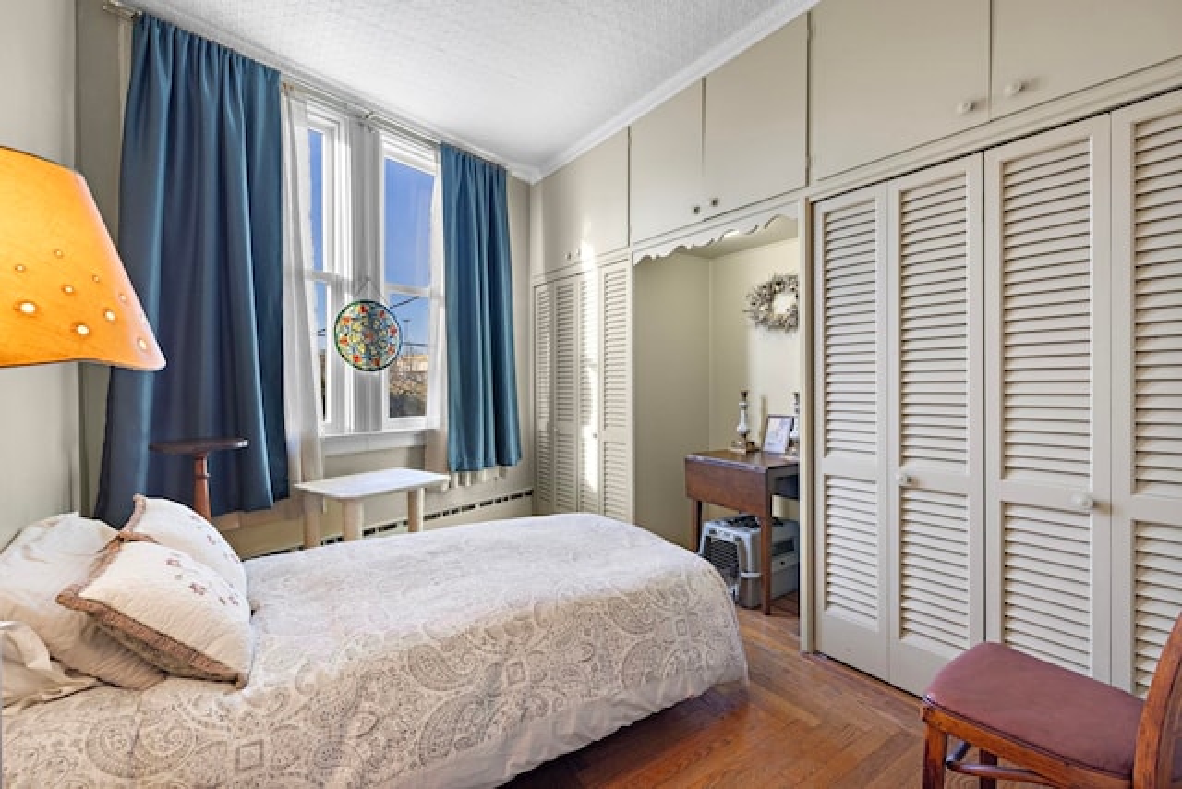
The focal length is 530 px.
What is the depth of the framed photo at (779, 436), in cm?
303.7
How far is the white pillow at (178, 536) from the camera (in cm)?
146.3
